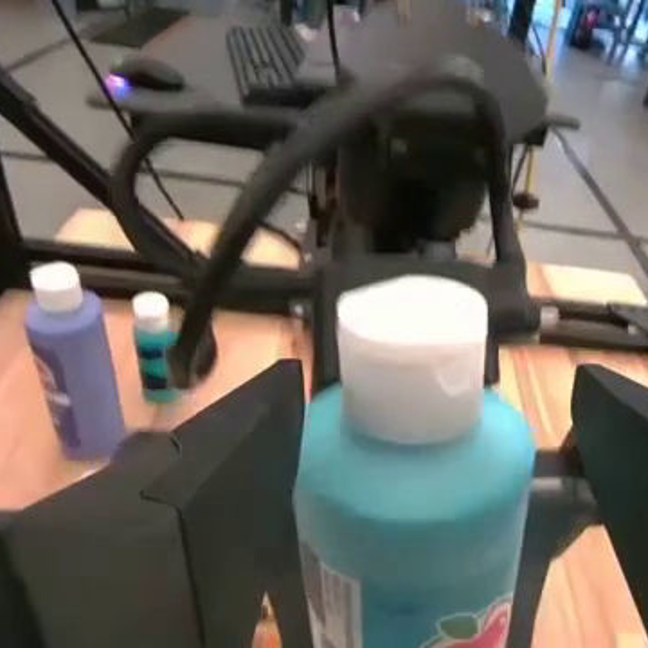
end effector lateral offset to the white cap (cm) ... 0.7 left
